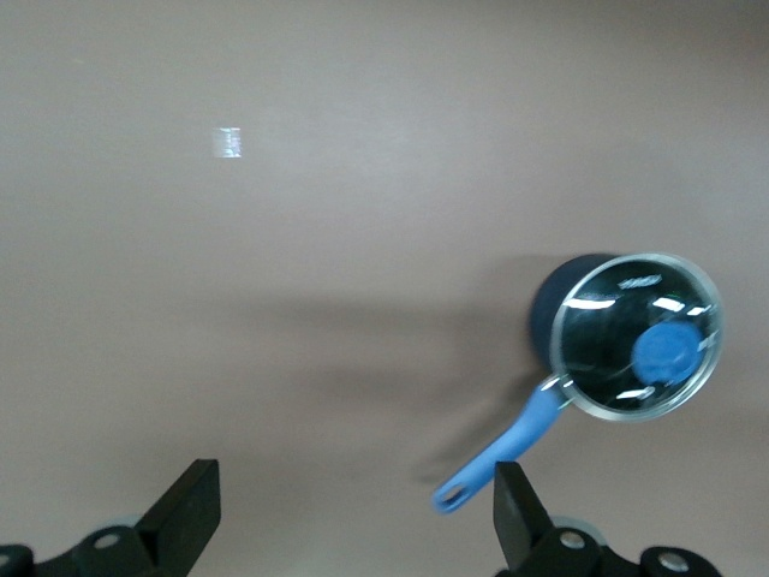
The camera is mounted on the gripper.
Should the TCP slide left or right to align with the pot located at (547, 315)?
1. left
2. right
2.
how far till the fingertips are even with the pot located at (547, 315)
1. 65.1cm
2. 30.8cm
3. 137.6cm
2.
